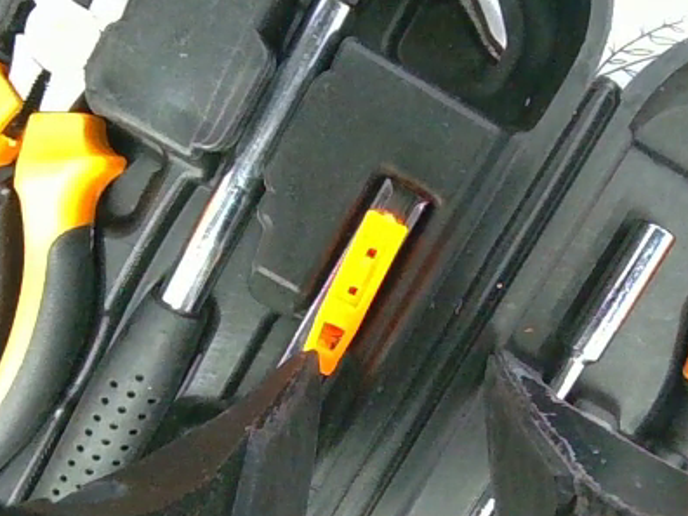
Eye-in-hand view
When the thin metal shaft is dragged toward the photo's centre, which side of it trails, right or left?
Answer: right
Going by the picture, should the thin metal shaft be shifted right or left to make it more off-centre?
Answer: right
